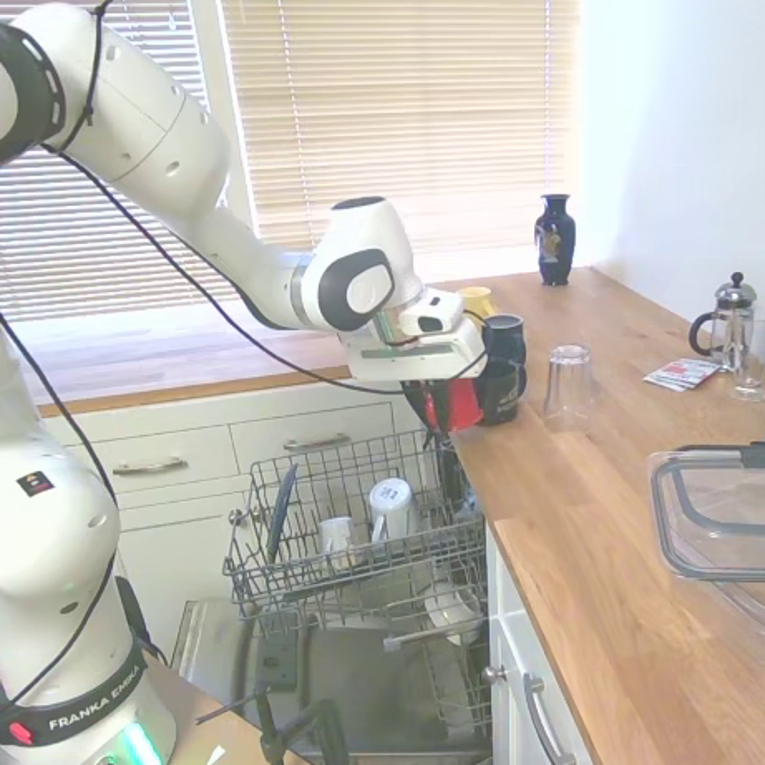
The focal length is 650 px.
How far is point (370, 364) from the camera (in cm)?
91.3
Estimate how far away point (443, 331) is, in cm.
82.8
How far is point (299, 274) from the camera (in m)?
0.739
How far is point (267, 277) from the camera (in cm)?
77.4
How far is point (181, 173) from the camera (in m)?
0.567
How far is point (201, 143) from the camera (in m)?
0.572
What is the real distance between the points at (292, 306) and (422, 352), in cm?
19.2
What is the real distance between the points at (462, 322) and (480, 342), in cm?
4.0
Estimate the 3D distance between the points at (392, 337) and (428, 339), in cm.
4.7
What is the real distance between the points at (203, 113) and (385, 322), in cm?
32.7
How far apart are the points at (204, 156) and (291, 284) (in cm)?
19.4
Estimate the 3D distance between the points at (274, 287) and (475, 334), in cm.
25.8
